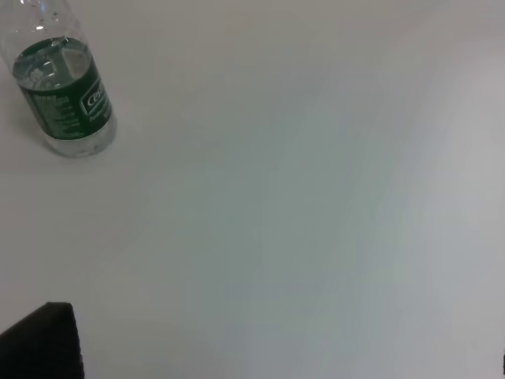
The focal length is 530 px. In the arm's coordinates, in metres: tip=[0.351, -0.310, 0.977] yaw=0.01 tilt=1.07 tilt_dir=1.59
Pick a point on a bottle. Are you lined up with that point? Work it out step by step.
Bottle: pixel (66, 97)
Where the gripper would land if it went straight down: below the image
Offset right in the image ≈ -0.161 m
Offset up in the image ≈ 0.264 m
Image right, in the arm's axes = (cos(yaw), sin(yaw)) = (cos(0.01), sin(0.01)) = (1.000, 0.010)
Image up, in the arm's axes = (-sin(yaw), cos(yaw)) = (-0.010, 1.000)
Move = offset right × image right + offset up × image up = -0.161 × (1.000, 0.010) + 0.264 × (-0.010, 1.000) = (-0.164, 0.262) m
Goal = tip + move = (0.351, -0.310) + (-0.164, 0.262) = (0.187, -0.048) m
Distance to move = √((-0.164)² + 0.262²) = 0.309 m
Lined up (within 0.02 m)? 0.309 ≥ 0.02, so no
